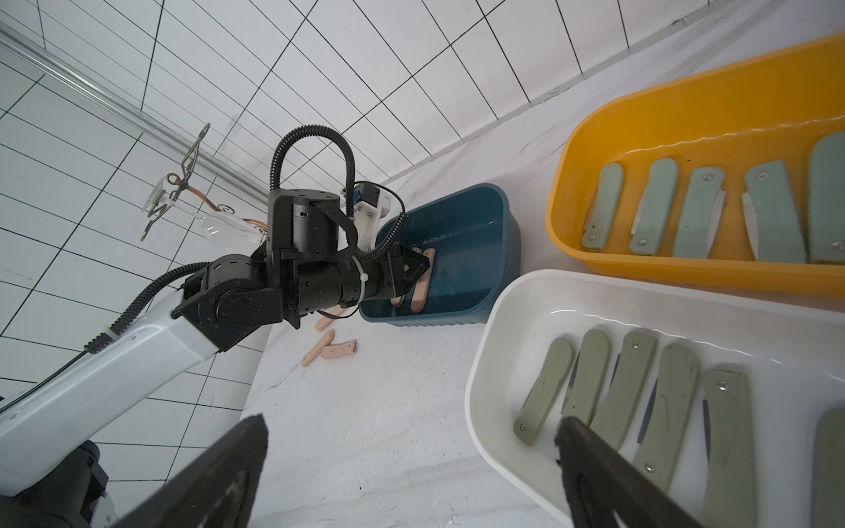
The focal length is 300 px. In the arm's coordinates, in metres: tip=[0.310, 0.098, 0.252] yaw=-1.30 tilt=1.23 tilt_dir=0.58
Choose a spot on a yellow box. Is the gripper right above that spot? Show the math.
Yellow box: pixel (746, 114)
Going straight down, the gripper lands at: (600, 477)
Error right in the picture: about 0.202 m
Error up in the picture: about 0.230 m
Picture right, in the arm's axes = (cos(yaw), sin(yaw)) = (cos(-1.30), sin(-1.30)) = (0.267, -0.964)
Picture up, in the arm's axes = (-sin(yaw), cos(yaw)) = (0.964, 0.267)
Move = error right * picture right + error up * picture up = 0.202 * (0.267, -0.964) + 0.230 * (0.964, 0.267) = (0.276, -0.133) m
Goal = tip + move = (0.310, 0.098) + (0.276, -0.133) = (0.586, -0.035) m
Distance to move = sqrt(0.276^2 + (-0.133)^2) = 0.306 m
Lined up (within 0.02 m)? 0.306 >= 0.02, so no
